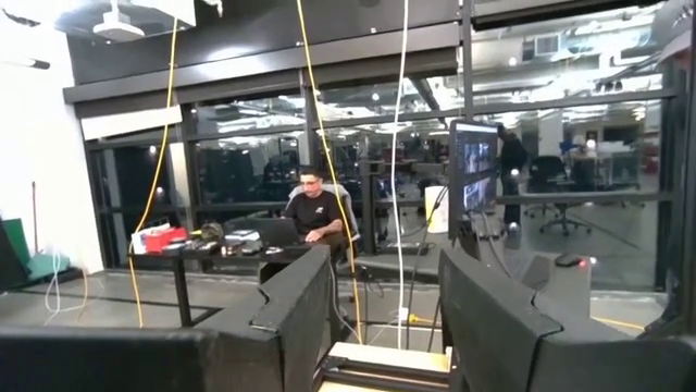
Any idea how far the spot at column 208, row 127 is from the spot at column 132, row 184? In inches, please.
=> 48.7in
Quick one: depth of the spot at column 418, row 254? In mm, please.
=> 1257mm
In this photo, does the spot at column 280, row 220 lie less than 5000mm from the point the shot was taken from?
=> yes
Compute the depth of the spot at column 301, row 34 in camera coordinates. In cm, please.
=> 321.9cm
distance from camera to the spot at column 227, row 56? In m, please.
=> 3.421m
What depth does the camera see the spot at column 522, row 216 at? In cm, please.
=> 319.6cm
